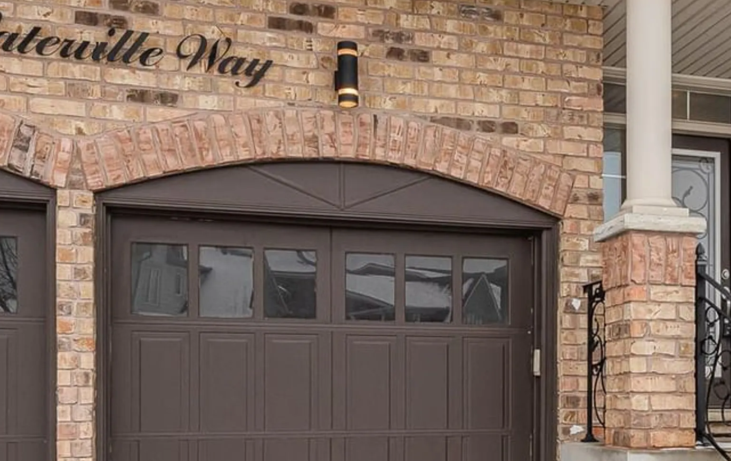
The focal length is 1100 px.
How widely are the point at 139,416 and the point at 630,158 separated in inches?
104

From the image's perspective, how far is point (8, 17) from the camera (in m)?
5.32

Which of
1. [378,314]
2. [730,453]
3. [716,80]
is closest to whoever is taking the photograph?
[730,453]

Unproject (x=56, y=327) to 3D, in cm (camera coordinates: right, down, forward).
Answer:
(-136, 45, 520)

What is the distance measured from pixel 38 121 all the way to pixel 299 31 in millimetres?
1260

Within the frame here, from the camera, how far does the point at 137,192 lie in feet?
17.7

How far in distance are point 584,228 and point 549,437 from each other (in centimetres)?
111

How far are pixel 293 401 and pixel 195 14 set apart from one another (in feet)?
6.23

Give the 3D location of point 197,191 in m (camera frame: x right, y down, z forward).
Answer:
(-0.77, -0.17, 5.43)

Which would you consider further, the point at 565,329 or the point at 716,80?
the point at 716,80

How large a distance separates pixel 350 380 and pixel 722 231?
2.80 metres

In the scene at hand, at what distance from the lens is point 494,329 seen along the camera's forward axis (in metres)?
5.74

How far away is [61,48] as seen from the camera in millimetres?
5340

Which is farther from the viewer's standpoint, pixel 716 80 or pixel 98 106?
pixel 716 80

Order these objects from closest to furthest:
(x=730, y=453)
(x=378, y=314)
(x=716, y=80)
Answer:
(x=730, y=453), (x=378, y=314), (x=716, y=80)

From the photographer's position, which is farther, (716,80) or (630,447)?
(716,80)

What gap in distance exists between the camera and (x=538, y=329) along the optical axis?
18.7 ft

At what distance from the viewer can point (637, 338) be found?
15.8 feet

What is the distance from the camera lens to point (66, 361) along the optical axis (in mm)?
5179

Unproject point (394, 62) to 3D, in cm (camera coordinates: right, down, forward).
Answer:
(16, -83, 562)

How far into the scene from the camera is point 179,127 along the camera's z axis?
537 cm

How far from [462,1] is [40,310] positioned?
2.54 meters

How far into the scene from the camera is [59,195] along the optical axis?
5.27 metres
